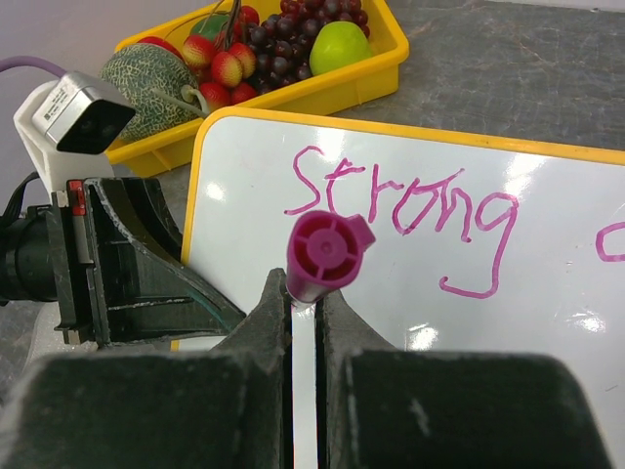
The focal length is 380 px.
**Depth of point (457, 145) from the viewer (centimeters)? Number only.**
18.2

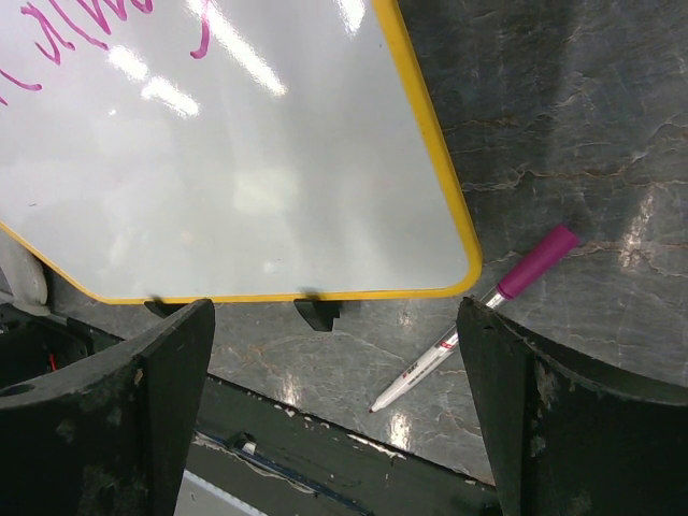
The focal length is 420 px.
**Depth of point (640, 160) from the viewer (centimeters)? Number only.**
18.1

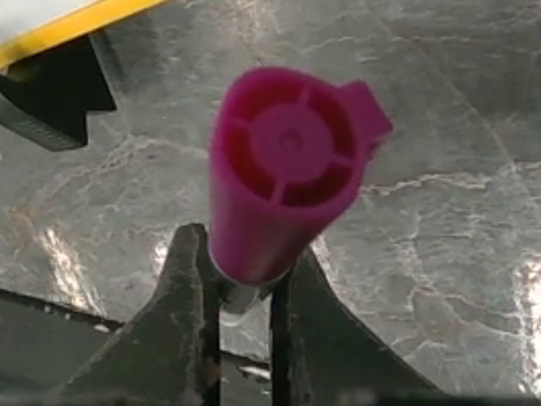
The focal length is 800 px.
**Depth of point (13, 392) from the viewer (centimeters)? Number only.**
36.3

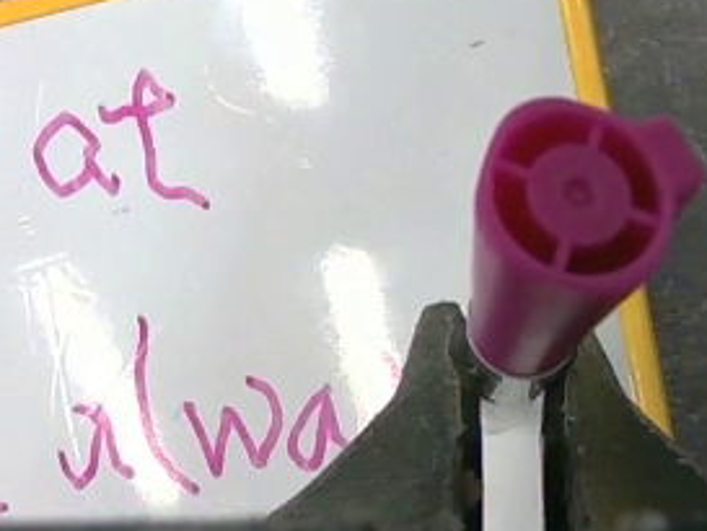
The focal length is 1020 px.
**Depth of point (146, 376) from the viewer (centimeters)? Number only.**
25.0

